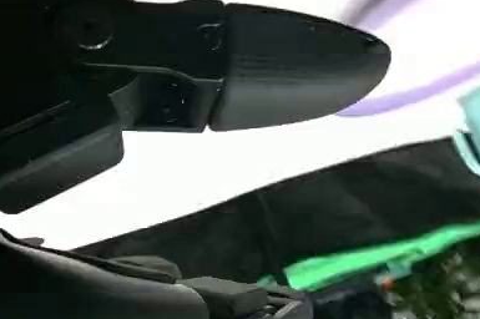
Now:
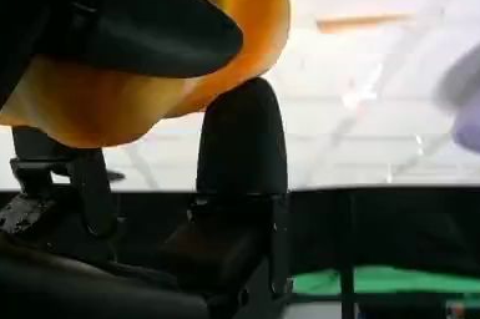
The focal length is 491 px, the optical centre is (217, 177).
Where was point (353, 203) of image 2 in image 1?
[266, 209]
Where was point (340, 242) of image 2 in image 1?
[266, 248]
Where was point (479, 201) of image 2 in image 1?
[371, 175]
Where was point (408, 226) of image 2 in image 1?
[319, 215]
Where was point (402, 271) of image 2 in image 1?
[326, 257]
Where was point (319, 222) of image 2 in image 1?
[241, 236]
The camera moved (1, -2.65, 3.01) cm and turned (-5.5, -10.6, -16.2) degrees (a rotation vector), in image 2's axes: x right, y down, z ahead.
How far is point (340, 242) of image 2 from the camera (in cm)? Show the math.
Match in image 1: (266, 248)
Lens distortion: small
Corrected for the turn = (266, 248) rotated by (5.5, 10.6, 16.2) degrees = (342, 226)
Parallax in y = 226 − 242 = -16 px
Pixels from centre = 226 − 177 = 49 px
Depth = (focal length × move down − pixels from centre × move ahead) / parallax = (491 × (-2.65) − 49 × 3.01) / (-16) = (-1301.15 − 147.49) / (-16) = -1448.64 / (-16) = 90.5 cm
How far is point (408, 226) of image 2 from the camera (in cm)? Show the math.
Match in image 1: (319, 215)
Lens distortion: small
Corrected for the turn = (319, 215) rotated by (5.5, 10.6, 16.2) degrees = (408, 211)
Parallax in y = 211 − 226 = -15 px
Pixels from centre = 211 − 177 = 34 px
Depth = (focal length × move down − pixels from centre × move ahead) / parallax = (491 × (-2.65) − 34 × 3.01) / (-15) = (-1301.15 − 102.34) / (-15) = -1403.49 / (-15) = 93.6 cm
